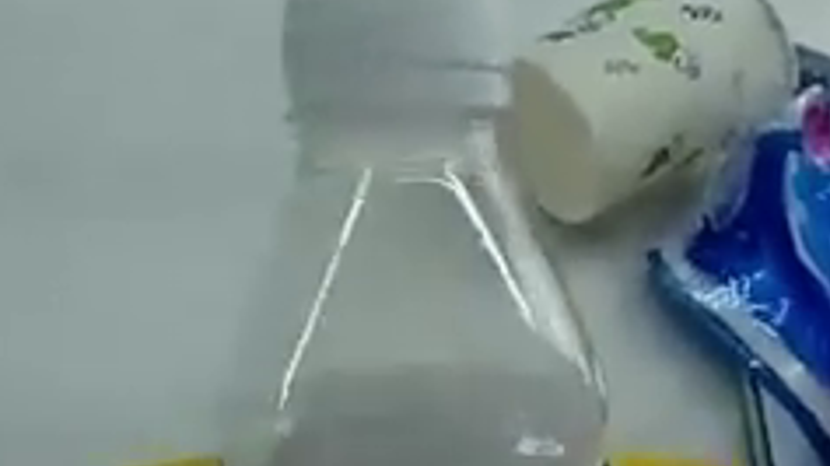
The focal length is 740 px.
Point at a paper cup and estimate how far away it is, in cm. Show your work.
Location: (670, 64)
Endpoints: (589, 7), (692, 165)
Apparent size = sqrt((692 - 589)^2 + (165 - 7)^2) = 189 px
Real size: about 5.5 cm
Depth = focal length * real size / apparent size = 740 * 5.5 / 189 = 21.5 cm
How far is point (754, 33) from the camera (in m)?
0.208
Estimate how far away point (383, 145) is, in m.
0.088
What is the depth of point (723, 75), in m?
0.203
